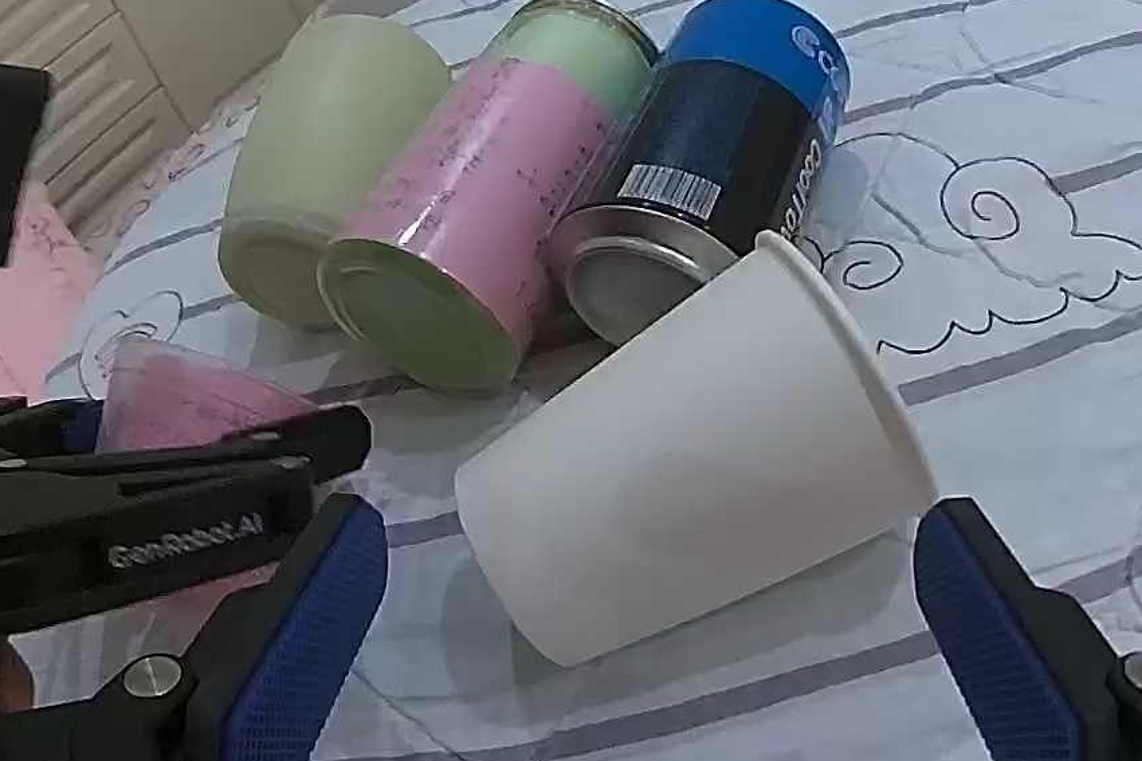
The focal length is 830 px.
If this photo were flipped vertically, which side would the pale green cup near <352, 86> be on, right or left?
Left.

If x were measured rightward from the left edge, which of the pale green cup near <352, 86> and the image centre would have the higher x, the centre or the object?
The centre.

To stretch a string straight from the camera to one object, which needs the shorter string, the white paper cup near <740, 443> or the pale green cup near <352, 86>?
The white paper cup.

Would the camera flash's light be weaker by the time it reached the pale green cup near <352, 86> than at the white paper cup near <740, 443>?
Yes.

